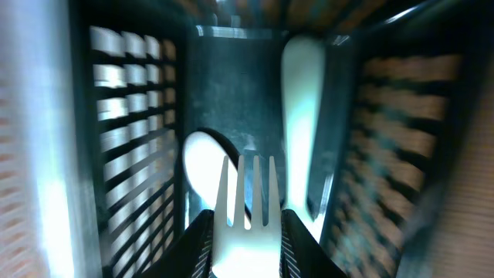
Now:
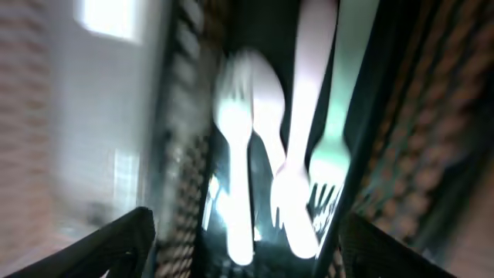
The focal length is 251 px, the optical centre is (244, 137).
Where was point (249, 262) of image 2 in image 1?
out of view
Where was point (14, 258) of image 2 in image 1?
out of view
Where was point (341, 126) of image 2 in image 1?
[305, 190]
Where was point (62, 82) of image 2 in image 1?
[32, 163]
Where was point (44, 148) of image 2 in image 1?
[22, 228]
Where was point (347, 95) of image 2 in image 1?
[306, 160]
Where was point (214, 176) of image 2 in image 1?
hidden
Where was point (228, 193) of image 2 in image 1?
hidden
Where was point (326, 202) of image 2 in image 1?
hidden
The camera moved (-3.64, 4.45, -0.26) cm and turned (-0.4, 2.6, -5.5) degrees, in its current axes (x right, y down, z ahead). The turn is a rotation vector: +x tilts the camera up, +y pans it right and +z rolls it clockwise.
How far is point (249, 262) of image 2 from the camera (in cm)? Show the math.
Match in image 1: out of view, so can't triangulate
Depth by eye ~ 21.0 cm
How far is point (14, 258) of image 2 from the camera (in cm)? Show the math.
Match in image 1: out of view, so can't triangulate
Depth by eye ~ 19.4 cm
